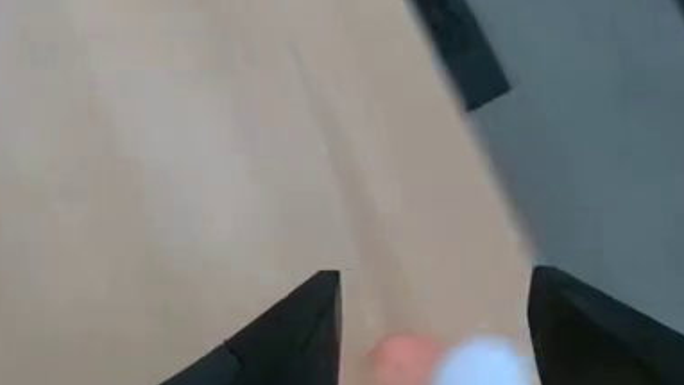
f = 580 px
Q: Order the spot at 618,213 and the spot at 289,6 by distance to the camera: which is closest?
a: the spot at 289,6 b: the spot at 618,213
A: a
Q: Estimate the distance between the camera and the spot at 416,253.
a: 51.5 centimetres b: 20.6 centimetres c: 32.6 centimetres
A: b
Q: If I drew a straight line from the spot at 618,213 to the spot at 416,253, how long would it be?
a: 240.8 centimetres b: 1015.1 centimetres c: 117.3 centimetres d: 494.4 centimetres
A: c
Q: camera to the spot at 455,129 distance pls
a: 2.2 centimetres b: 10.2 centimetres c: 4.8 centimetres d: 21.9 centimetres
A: d
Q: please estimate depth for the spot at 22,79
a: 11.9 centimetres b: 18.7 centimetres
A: b
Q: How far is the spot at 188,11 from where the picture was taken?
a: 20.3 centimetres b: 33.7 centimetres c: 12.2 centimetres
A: a
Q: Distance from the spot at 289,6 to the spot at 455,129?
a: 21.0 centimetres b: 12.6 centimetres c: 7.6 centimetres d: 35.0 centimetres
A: c
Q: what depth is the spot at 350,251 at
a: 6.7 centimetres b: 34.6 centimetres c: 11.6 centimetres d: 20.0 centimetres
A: d
